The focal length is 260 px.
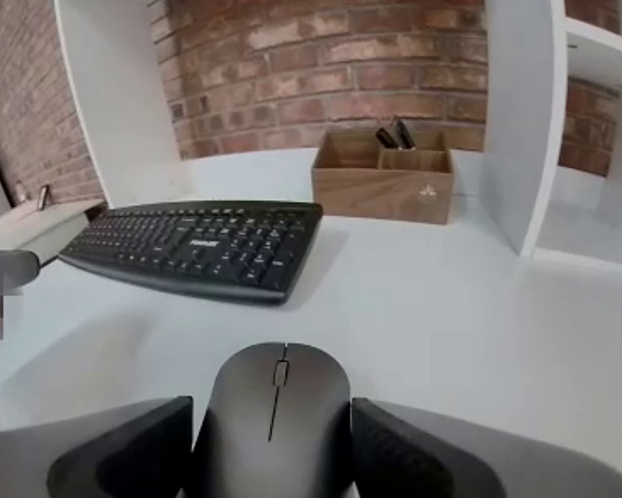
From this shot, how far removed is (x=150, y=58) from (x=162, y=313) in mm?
637

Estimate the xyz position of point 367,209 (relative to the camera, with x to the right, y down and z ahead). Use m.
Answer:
(0.081, -0.056, 0.368)

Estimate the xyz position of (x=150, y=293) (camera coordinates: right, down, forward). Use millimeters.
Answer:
(-172, 46, 240)

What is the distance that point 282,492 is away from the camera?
5.7cm

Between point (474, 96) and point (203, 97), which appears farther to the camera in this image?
point (203, 97)

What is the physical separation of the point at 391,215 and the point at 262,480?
0.35 meters

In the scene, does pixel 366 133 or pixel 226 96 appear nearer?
pixel 366 133

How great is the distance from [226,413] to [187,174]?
2.197 ft

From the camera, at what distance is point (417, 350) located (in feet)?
0.55

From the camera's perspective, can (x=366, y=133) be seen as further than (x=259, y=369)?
Yes

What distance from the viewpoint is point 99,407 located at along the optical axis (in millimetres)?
123

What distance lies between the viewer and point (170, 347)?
0.18m

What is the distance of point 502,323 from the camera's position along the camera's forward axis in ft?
0.60

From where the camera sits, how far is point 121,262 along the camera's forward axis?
10.42 inches

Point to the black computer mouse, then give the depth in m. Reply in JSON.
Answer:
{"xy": [272, 481], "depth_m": 0.060}

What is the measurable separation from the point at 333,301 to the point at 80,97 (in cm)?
57.6

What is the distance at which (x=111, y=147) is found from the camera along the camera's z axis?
0.42m

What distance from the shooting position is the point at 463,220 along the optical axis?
1.177 feet
